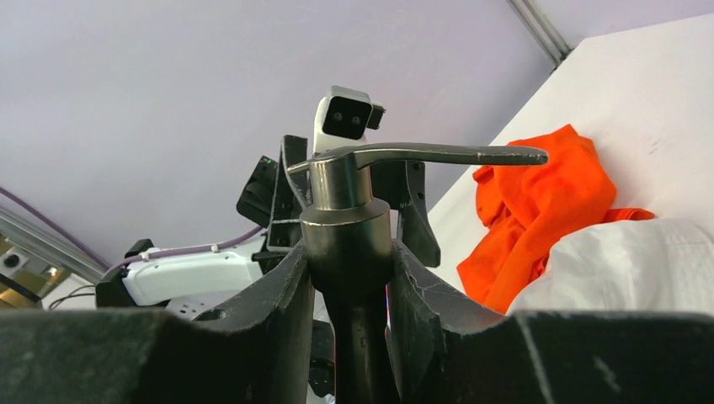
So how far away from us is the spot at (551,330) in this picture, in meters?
0.034 meters
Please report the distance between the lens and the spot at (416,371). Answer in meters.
0.087 meters
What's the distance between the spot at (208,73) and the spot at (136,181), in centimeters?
26.1 centimeters
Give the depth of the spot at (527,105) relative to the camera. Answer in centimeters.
76.0 centimeters
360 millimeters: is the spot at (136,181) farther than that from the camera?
Yep
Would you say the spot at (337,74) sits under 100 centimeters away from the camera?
Yep
